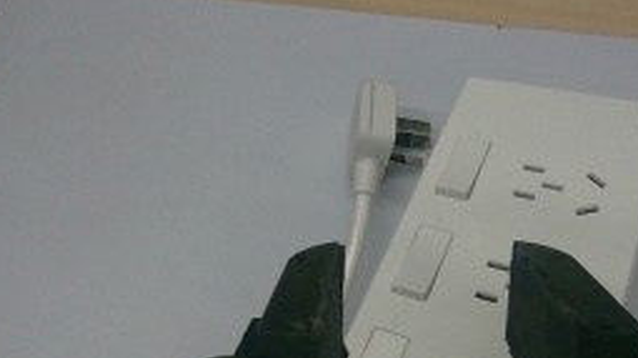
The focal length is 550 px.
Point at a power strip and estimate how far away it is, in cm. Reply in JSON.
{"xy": [541, 171], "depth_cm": 20.7}
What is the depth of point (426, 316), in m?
0.190
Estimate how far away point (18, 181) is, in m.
0.315
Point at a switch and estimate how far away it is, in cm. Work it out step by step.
Pixel: (421, 261)
Opposite edges: (407, 297), (435, 227)
Apparent size = sqrt((435 - 407)^2 + (297 - 227)^2) = 75 px
Real size: about 2.9 cm
Distance = focal length * real size / apparent size = 550 * 2.9 / 75 = 21.3 cm
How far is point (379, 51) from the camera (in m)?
0.297
